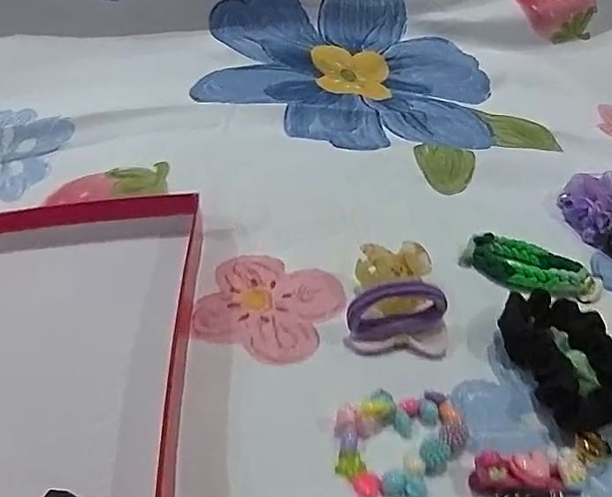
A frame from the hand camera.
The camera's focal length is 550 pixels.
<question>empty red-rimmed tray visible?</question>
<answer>Yes.</answer>
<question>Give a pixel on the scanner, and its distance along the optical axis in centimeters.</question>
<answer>Scanner not visible.</answer>
